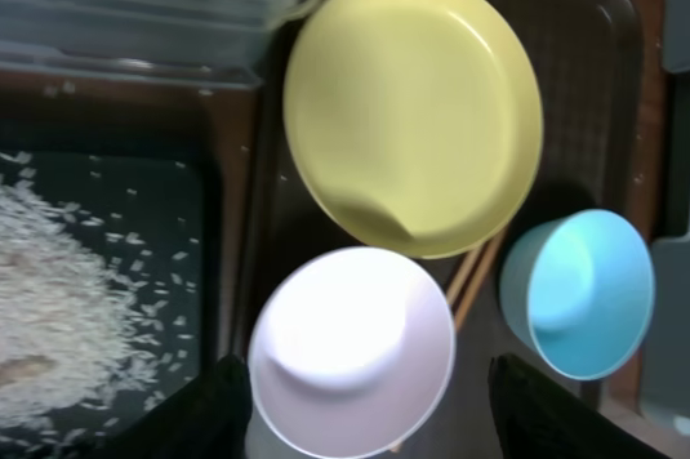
> How wide is the bowl at (577, 289), so I know how far to open the claw in inches? Number only.
4.6
> How far is the bowl at (577, 289) from where the picture was taken in inches? Number only.
13.5
